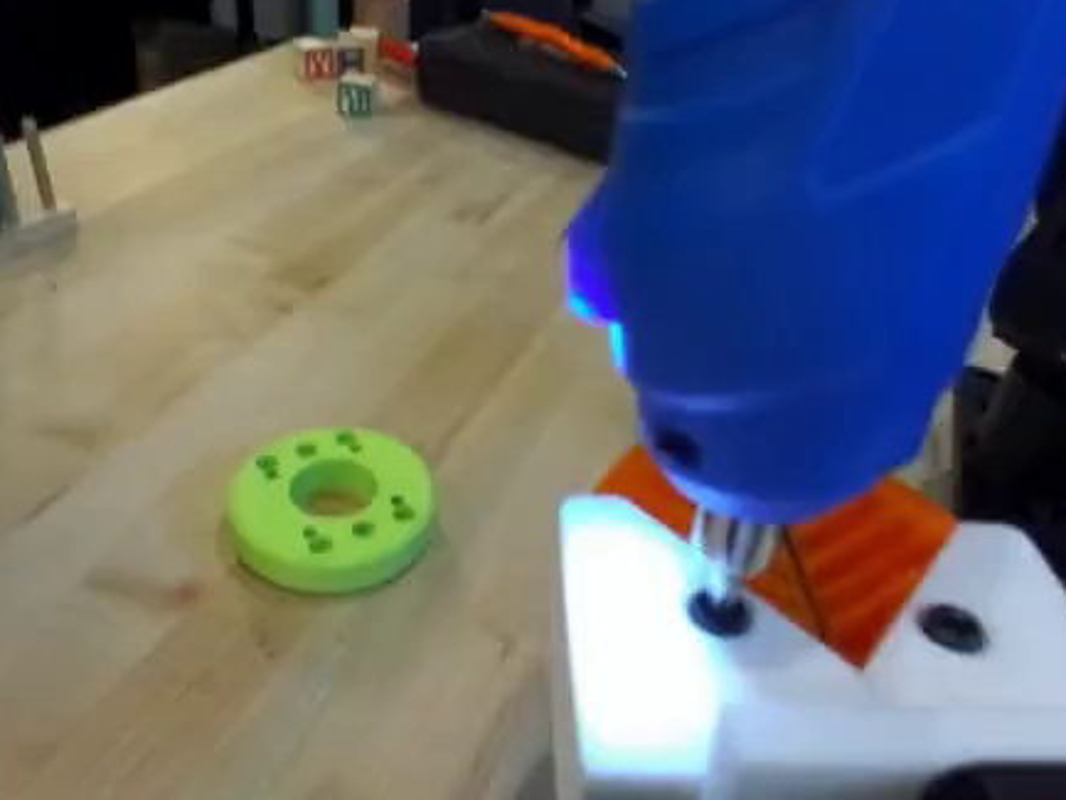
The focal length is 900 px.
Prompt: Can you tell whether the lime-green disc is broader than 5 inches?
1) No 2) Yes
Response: 1)

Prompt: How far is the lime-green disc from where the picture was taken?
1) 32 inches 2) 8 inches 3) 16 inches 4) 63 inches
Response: 3)

